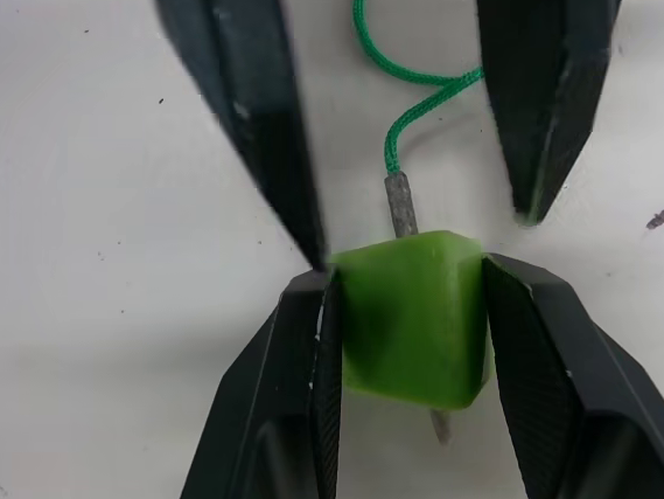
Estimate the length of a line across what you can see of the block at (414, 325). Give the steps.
Actual size: about 3.0 cm
Edges: (407, 237), (422, 404)
Size in the image = sqrt((422 - 407)^2 + (404 - 237)^2) = 168 px
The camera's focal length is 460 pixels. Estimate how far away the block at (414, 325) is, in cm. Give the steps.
Distance = focal length * actual size / size in the image = 460 * 3.0 / 168 = 8.2 cm
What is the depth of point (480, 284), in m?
0.089
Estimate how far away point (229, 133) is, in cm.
6.2
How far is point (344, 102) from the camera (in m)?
0.108
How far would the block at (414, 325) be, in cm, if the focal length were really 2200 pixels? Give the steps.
Distance = focal length * actual size / size in the image = 2200 * 3.0 / 168 = 39.3 cm
